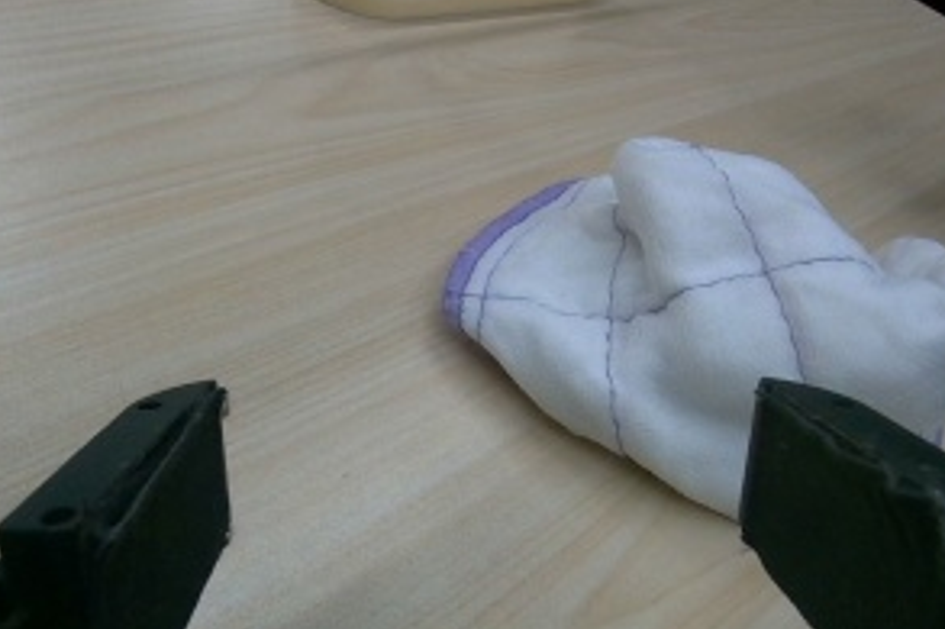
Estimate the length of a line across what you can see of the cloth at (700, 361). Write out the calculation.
Actual size ≈ 8.3 cm
Endpoints: (655, 470), (780, 170)
Size in pixels = √((780 - 655)² + (470 - 170)²) = 325 px
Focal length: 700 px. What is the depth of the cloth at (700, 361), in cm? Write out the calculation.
Depth = focal length × actual size / size in pixels = 700 × 8.3 / 325 = 17.9 cm
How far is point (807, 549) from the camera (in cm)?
8.2
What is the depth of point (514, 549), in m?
0.16
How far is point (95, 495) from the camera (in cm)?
6.7
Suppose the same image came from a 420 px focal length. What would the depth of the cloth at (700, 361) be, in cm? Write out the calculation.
Depth = focal length × actual size / size in pixels = 420 × 8.3 / 325 = 10.7 cm
